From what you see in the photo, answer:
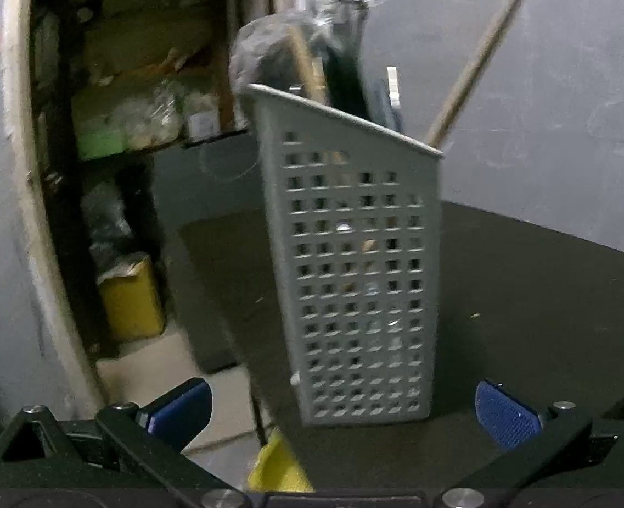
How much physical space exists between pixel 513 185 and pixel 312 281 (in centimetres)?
54.0

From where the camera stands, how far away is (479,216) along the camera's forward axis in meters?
0.620

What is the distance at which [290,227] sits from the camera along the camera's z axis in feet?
0.566

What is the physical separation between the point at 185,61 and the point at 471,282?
1.966 meters

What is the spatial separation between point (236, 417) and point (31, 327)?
26.33 inches

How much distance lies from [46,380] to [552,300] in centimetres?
109.4

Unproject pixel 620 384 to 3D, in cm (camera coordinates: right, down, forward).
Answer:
(19.5, 8.0, 19.5)

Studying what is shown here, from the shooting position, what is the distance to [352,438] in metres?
0.196

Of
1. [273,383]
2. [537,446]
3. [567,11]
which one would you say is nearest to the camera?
[537,446]

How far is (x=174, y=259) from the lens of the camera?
133.4cm

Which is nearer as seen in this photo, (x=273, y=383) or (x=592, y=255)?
(x=273, y=383)

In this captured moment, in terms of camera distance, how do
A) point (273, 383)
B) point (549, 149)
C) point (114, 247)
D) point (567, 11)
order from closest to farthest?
point (273, 383) < point (567, 11) < point (549, 149) < point (114, 247)

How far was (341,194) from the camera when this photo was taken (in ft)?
0.546

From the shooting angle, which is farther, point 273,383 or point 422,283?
point 273,383

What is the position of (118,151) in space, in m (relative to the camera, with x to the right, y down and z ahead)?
(-0.934, -0.502, 1.777)

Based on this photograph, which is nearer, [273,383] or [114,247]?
[273,383]

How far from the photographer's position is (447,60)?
65.9cm

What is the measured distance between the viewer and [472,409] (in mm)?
205

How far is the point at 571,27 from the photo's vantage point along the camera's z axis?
16.24 inches

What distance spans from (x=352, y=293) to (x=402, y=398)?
0.064 metres

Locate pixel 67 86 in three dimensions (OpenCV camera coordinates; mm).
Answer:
(-1106, -765, 1491)

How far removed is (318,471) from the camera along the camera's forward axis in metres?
0.175

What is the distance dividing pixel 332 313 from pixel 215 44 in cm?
209.3
